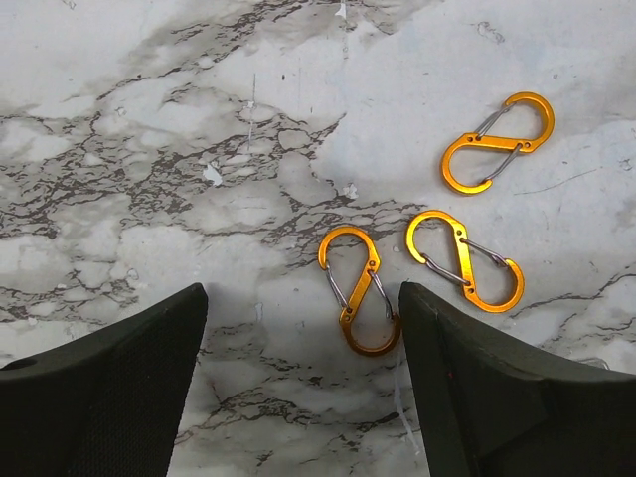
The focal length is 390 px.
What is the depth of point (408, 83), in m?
0.158
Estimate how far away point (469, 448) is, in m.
0.082
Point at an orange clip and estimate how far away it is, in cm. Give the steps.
Pixel: (350, 305)
Endpoints: (337, 228), (381, 353)
Span in pixels = sqrt((381 - 337)**2 + (353 - 228)**2) = 133 px
Physical span ~ 5.2 cm
Distance = focal length * physical span / span in pixels = 390 * 5.2 / 133 = 15.2 cm
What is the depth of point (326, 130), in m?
0.157
